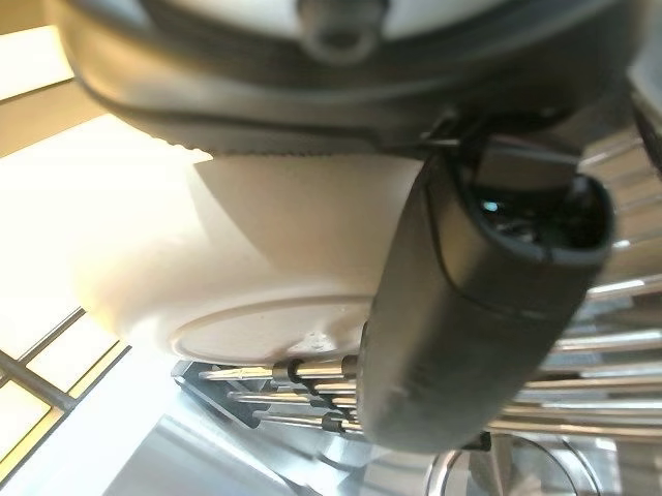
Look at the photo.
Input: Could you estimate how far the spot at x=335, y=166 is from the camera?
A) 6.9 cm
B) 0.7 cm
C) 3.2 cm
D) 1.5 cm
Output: A
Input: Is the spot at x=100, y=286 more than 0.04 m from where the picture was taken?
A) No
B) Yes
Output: B
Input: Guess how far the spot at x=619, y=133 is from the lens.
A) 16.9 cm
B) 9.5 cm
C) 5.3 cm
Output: B
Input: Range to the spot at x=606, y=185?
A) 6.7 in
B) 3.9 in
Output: B
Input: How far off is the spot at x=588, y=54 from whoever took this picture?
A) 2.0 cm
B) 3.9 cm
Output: B
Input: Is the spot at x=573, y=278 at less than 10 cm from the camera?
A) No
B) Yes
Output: B
